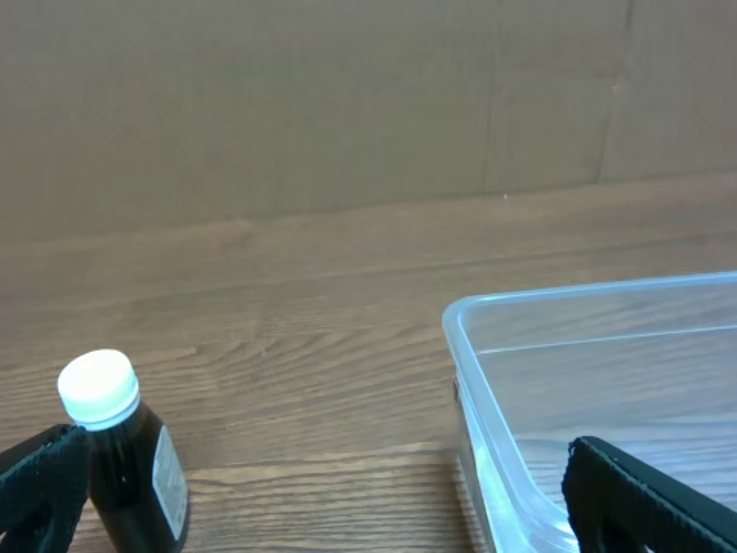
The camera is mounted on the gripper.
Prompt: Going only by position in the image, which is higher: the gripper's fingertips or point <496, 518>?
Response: The gripper's fingertips.

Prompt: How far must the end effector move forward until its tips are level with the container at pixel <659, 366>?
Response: Roughly 16.3 cm.

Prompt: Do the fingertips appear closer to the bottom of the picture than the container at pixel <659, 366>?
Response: Yes.

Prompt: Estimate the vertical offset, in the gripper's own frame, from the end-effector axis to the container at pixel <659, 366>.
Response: Down by 9.8 cm.

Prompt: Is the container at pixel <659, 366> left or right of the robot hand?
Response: Right.

